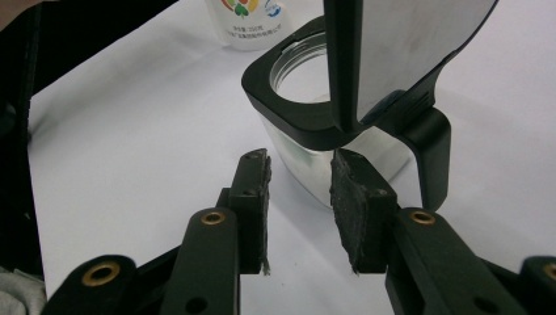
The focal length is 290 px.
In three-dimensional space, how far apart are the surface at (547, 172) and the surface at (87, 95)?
approx 18.9 inches

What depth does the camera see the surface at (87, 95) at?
Estimated at 15.3 inches.

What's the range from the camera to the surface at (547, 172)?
That's 6.1 inches.

